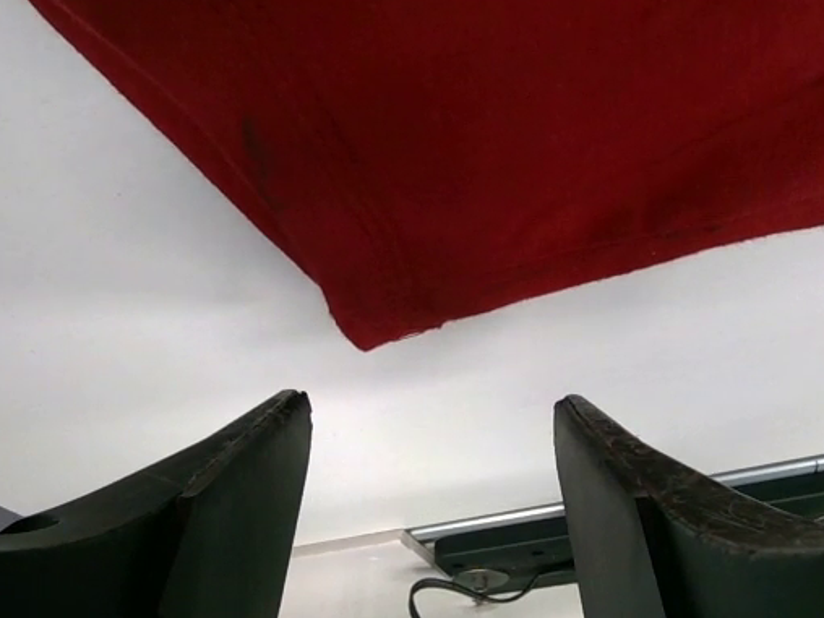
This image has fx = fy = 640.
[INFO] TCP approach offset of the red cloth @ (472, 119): 30 mm
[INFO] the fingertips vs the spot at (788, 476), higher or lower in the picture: higher
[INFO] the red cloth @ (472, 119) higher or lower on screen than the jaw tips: higher
